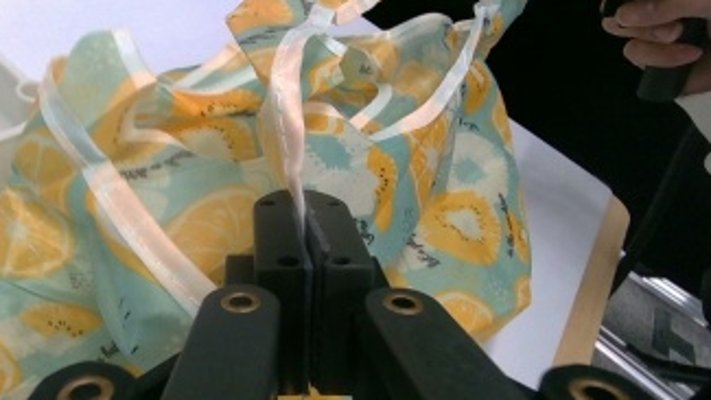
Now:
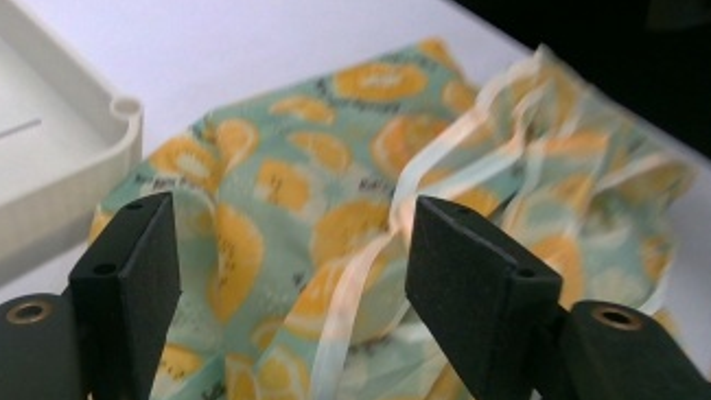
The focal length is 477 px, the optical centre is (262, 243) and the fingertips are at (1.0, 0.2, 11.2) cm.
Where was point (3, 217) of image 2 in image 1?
out of view
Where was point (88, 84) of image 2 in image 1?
out of view
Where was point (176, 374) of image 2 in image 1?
[74, 331]
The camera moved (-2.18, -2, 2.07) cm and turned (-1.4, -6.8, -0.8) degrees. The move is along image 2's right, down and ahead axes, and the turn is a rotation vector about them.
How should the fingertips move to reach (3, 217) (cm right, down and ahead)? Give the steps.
Same point in image 1: out of view, so can't triangulate
Depth by eye ≈ 19.4 cm
Right of the camera = (x − centre x) × depth / focal length = (3 − 262) × 19.4 / 477 = -10.5 cm
Down from the camera = (y − centre y) × depth / focal length = (217 − 243) × 19.4 / 477 = -1.1 cm
Offset = (right, down, depth) − fingertips = (-10.5, -1.1, 19.4) − (1.0, 0.2, 11.2) = (-11.5, -1.3, 8.2) cm
If I closed now, would that point be between the fingertips? no
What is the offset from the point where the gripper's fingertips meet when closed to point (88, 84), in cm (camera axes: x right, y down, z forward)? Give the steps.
Same point in image 1: out of view, so can't triangulate
Depth by eye ≈ 24.8 cm
Right of the camera = (x − centre x) × depth / focal length = (88 − 262) × 24.8 / 477 = -9.0 cm
Down from the camera = (y − centre y) × depth / focal length = (84 − 243) × 24.8 / 477 = -8.3 cm
Offset = (right, down, depth) − fingertips = (-9.0, -8.3, 24.8) − (1.0, 0.2, 11.2) = (-10.0, -8.5, 13.6) cm
If I closed now, would that point be between the fingertips? no
